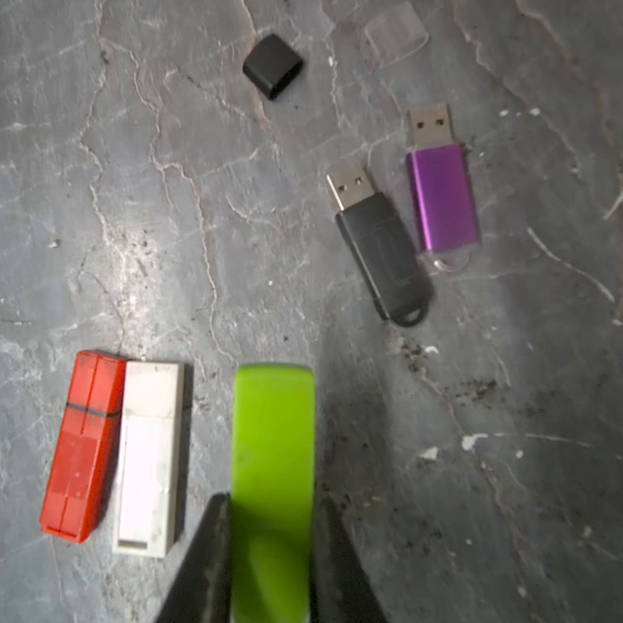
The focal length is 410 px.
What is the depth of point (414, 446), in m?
0.13
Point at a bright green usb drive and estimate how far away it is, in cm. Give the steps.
Pixel: (274, 416)
Opposite edges: (231, 498), (312, 500)
Apparent size = √((312 − 231)² + (500 − 498)²) = 81 px
Physical size ≈ 1.8 cm
Distance from the camera = focal length × physical size / apparent size = 410 × 1.8 / 81 = 9.1 cm
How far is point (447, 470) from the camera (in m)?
0.13
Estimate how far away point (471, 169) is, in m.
0.14
